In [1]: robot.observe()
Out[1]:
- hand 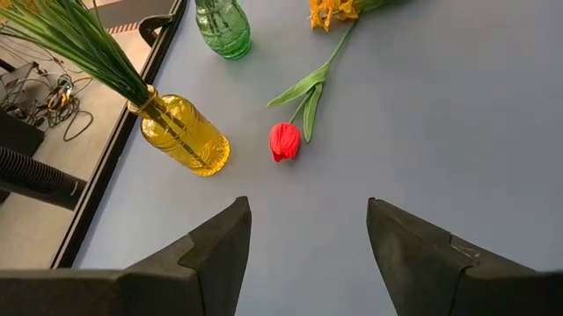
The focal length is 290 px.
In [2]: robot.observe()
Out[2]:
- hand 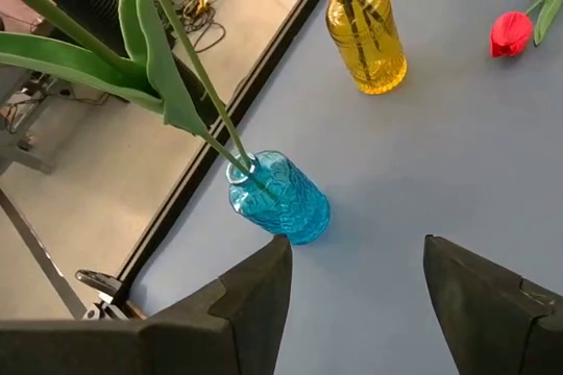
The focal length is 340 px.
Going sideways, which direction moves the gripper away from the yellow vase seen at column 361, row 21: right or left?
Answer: left
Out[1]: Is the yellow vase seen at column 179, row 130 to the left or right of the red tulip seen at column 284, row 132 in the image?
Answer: left
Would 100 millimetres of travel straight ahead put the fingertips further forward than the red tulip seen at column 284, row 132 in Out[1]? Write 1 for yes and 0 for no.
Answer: 0
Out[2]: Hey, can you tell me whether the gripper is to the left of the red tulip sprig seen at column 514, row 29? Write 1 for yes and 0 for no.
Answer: 1
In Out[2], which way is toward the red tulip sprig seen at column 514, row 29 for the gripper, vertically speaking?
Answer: up
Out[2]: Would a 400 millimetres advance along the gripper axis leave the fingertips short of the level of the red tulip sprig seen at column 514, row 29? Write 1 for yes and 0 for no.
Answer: 0
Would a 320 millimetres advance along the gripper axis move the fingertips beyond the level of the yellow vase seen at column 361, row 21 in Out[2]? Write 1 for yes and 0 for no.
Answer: 1
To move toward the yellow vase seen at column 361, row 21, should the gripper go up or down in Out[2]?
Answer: up
